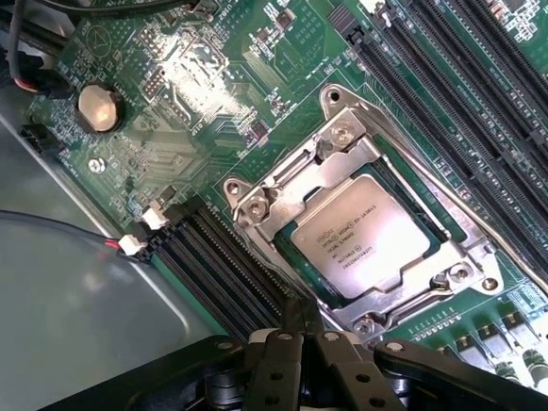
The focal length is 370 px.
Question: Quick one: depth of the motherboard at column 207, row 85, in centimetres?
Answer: Depth: 15.3 centimetres.

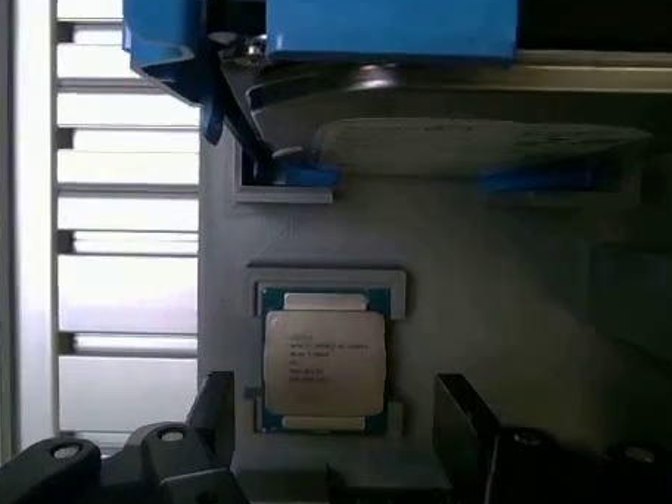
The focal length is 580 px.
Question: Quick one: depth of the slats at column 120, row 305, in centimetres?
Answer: Depth: 21.6 centimetres.

